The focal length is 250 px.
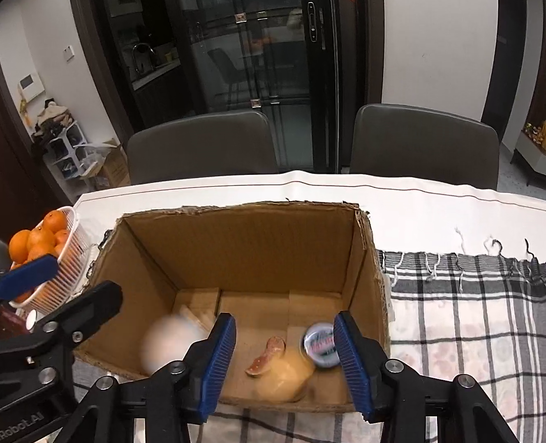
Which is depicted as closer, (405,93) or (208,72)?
(405,93)

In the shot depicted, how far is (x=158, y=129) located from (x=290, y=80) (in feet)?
3.098

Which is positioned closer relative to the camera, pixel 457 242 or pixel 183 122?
pixel 457 242

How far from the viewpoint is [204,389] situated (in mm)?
65

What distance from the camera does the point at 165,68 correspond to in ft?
6.091

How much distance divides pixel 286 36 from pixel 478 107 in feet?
3.456

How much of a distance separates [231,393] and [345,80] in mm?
1384

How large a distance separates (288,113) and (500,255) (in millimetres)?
1298

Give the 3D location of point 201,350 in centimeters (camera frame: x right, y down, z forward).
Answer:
(-2.7, 4.7, 8.3)

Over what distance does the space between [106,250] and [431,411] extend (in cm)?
26.1

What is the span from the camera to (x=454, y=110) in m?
0.981

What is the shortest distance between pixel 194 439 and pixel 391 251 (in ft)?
1.170

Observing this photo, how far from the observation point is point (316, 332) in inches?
9.59

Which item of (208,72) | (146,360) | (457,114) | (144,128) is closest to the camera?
(146,360)

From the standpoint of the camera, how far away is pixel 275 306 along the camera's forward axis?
0.294 metres

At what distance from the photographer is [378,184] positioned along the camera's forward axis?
0.438 metres

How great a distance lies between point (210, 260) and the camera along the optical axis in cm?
26.6

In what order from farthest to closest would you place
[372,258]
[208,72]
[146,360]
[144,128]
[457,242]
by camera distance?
[144,128]
[208,72]
[457,242]
[146,360]
[372,258]

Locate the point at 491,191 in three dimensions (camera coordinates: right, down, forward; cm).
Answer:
(46.7, -8.5, 39.3)

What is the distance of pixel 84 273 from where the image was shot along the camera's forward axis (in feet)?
1.284

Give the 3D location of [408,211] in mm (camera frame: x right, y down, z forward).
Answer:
(226, -22, 384)

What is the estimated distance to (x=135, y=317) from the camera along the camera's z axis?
0.232 m

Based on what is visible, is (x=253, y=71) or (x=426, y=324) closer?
(x=426, y=324)
